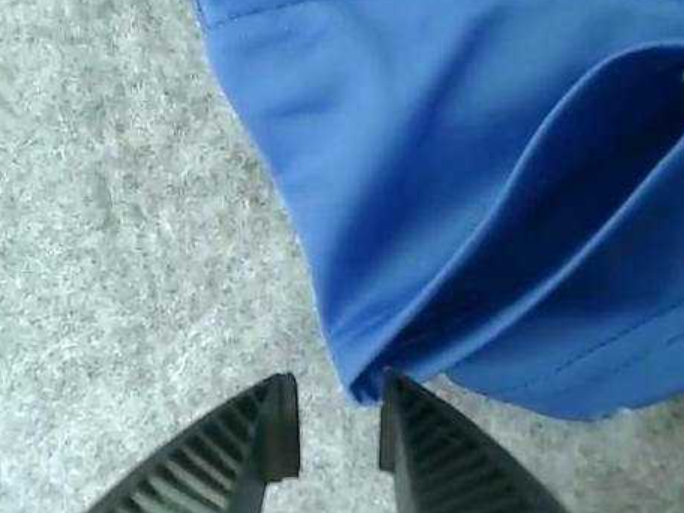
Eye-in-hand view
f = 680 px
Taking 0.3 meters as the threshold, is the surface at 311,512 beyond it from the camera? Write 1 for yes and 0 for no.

0

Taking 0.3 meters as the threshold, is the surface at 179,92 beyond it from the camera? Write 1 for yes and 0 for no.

0

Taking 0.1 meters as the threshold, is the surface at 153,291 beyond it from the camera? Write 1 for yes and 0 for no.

1

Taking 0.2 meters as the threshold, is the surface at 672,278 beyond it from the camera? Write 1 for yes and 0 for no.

0

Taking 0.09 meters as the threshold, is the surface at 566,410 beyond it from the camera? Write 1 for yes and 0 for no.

1

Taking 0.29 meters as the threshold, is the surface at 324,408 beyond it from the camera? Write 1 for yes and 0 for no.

0

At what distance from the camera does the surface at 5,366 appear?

about 0.189 meters

